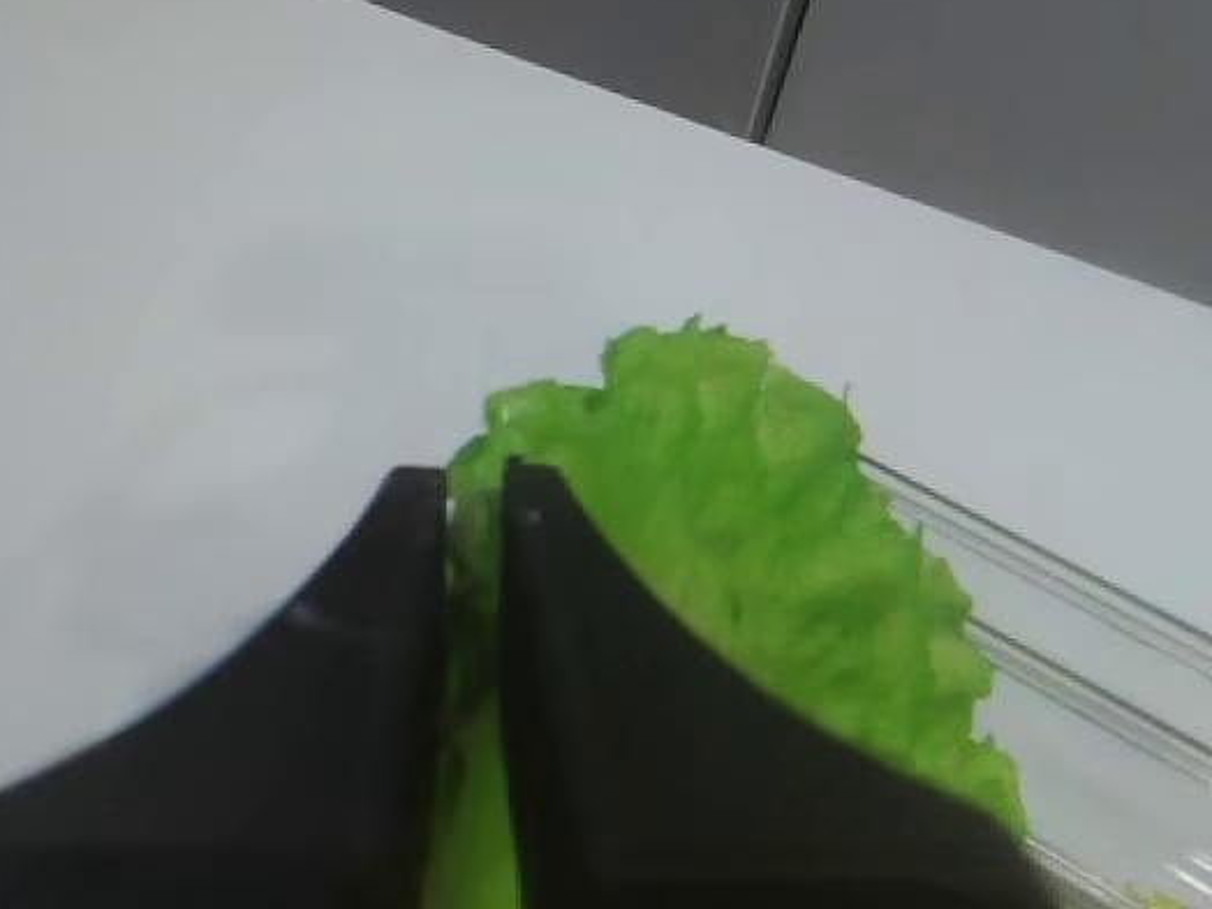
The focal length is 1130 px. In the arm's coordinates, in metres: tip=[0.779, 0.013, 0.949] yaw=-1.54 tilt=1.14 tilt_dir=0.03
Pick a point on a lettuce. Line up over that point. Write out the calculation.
Lettuce: at (773, 537)
Where the gripper would land: (472, 893)
Offset right in the image: about 0.040 m
Offset up in the image: about 0.017 m
Image right, in the arm's axes = (cos(yaw), sin(yaw)) = (cos(-1.54), sin(-1.54)) = (0.031, -1.000)
Image up, in the arm's axes = (-sin(yaw), cos(yaw)) = (1.000, 0.031)
Move = offset right * image right + offset up * image up = 0.040 * (0.031, -1.000) + 0.017 * (1.000, 0.031) = (0.018, -0.039) m
Goal = tip + move = (0.779, 0.013) + (0.018, -0.039) = (0.797, -0.026) m
Distance to move = sqrt(0.018^2 + (-0.039)^2) = 0.043 m
Lined up before moving (within 0.02 m)? 0.043 >= 0.02, so no
